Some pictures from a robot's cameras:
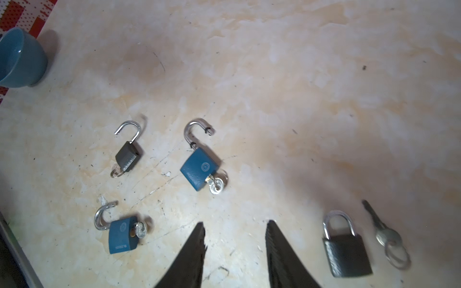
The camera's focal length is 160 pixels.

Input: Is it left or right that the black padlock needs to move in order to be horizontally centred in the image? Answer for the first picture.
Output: left
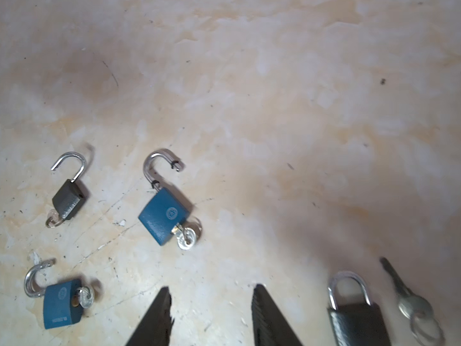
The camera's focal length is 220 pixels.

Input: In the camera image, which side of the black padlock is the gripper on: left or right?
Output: left
